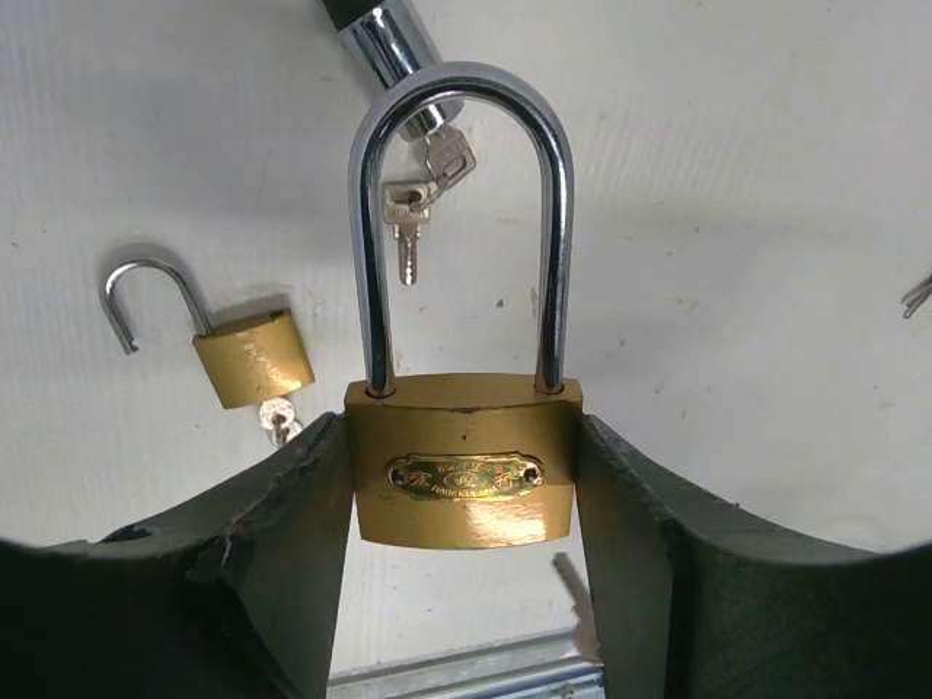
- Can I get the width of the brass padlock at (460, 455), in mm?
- ~46 mm
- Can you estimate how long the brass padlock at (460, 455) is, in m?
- ~0.111 m
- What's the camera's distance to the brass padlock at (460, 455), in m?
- ~0.136 m
